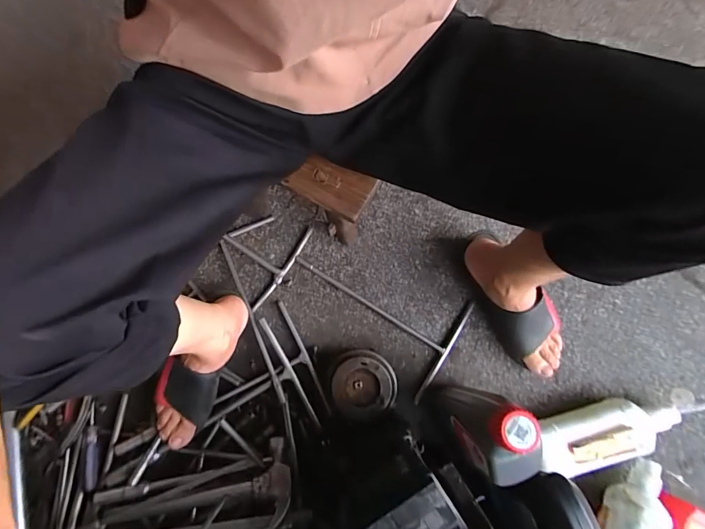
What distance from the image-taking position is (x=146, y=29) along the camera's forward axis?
0.324m

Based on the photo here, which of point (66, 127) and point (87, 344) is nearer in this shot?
point (87, 344)

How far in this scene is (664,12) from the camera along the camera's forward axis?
2.636ft

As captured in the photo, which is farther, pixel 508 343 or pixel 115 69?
pixel 115 69

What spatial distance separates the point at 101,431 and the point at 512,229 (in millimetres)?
745

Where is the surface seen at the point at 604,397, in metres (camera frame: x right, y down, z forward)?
(0.385, 0.205, 0.643)

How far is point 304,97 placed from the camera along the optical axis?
35.7cm

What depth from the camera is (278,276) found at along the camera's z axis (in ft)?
2.197

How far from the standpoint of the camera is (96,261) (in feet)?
0.849

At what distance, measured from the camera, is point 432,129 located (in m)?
0.389

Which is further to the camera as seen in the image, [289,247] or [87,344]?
[289,247]

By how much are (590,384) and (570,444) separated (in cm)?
11.3

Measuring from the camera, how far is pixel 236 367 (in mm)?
652

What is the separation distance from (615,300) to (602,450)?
0.773ft

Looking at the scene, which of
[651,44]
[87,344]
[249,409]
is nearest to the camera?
[87,344]

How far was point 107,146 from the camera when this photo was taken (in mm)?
291

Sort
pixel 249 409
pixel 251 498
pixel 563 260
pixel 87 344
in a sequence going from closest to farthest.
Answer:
pixel 87 344, pixel 563 260, pixel 251 498, pixel 249 409

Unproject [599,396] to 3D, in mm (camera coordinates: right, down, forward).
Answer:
(381, 205, 649)

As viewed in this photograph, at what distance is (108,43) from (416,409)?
2.914 feet

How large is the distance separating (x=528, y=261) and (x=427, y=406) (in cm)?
28.8

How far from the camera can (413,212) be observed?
70.5 cm

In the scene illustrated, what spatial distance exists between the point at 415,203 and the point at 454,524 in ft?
1.560

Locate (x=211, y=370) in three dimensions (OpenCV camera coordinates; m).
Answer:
(-0.201, 0.150, 0.553)
